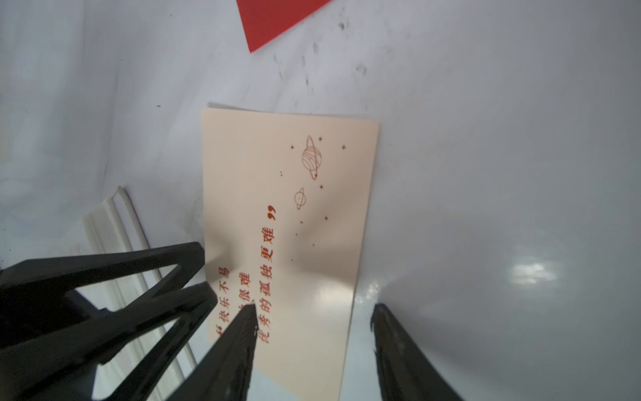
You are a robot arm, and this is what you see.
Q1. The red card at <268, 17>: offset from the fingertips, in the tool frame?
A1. Left: 2.0 cm, up: 10.8 cm, forward: 5.5 cm.

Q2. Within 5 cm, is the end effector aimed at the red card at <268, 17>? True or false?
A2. False.

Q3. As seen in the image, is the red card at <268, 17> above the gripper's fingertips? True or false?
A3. True.

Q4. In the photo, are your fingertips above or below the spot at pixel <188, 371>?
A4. Above.

